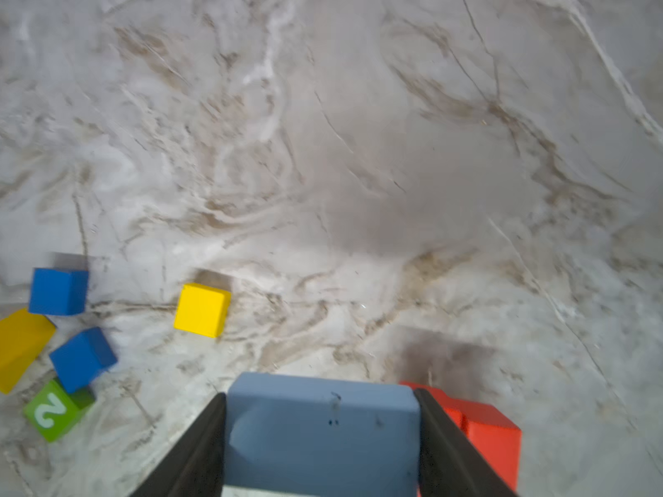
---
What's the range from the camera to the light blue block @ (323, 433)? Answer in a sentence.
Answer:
The light blue block @ (323, 433) lies at roughly 8.5 cm from the camera.
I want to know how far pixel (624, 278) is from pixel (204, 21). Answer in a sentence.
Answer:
The actual distance between pixel (624, 278) and pixel (204, 21) is close to 36.8 cm.
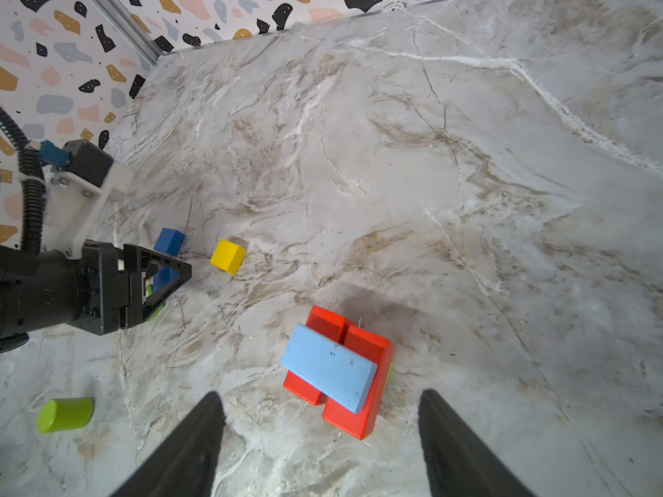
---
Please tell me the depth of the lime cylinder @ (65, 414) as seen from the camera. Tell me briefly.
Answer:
The lime cylinder @ (65, 414) sits 29.0 cm from the camera.
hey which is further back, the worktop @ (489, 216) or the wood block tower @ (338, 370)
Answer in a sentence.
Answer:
Between the worktop @ (489, 216) and the wood block tower @ (338, 370), the one lying at greater depth is the worktop.
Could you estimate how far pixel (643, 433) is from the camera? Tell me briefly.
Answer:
The depth of pixel (643, 433) is 16.7 cm.
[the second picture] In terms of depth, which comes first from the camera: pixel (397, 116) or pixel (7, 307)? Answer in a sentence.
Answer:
Of pixel (397, 116) and pixel (7, 307), the shallower in depth is pixel (7, 307).
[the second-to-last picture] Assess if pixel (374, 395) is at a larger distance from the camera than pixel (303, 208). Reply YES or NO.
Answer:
NO
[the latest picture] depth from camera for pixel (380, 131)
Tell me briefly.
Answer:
Looking through the camera, pixel (380, 131) is about 31.6 cm away.
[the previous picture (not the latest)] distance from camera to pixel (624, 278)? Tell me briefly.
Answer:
From the lens, pixel (624, 278) is about 21.0 cm away.
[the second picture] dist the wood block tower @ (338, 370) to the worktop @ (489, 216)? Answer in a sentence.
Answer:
The distance of the wood block tower @ (338, 370) from the worktop @ (489, 216) is about 17.3 cm.
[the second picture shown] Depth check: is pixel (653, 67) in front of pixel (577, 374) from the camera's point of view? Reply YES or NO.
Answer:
NO
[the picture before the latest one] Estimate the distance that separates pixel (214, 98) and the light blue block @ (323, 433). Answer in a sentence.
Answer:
The light blue block @ (323, 433) lies at a distance from pixel (214, 98) of about 22.8 cm.
